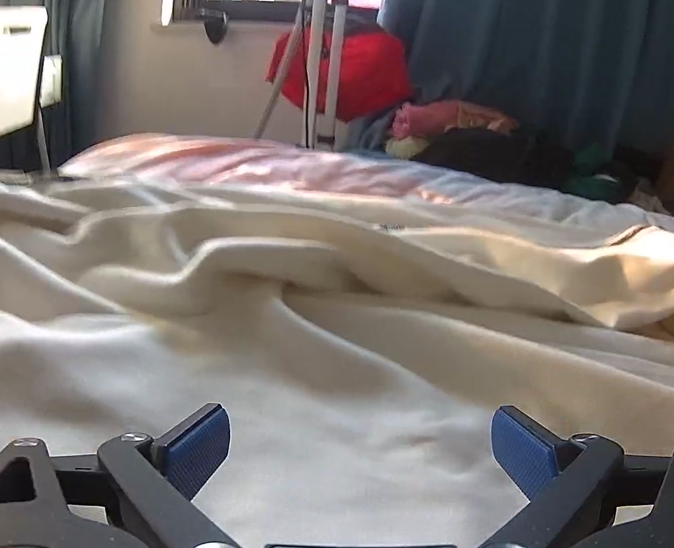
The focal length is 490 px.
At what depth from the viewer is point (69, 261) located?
328 millimetres

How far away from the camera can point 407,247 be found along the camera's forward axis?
0.355m

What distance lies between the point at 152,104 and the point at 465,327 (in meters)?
1.720

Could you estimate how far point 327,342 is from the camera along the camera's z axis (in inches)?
11.74

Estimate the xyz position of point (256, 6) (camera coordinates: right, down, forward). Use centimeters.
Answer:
(-30.0, -97.3, 159.0)

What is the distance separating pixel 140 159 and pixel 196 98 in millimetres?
1224

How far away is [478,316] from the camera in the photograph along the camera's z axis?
1.118 ft

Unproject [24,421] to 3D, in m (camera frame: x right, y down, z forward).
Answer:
(-0.144, 0.065, 0.185)

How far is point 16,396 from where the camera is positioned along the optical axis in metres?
0.193

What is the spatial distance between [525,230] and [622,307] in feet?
0.719

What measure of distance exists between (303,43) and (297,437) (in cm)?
121.0

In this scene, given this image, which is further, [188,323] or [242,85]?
[242,85]

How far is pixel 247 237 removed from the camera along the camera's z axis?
13.14 inches

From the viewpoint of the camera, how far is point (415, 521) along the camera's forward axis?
18.5 centimetres

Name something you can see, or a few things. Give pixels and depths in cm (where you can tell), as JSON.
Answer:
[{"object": "bed", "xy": [239, 163], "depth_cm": 61.6}, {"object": "cream garment", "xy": [252, 335], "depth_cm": 30.3}, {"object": "white chair", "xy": [10, 77], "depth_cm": 106.2}, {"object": "metal stand", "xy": [332, 64]}]

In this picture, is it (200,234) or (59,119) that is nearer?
(200,234)

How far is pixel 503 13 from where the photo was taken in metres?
1.449
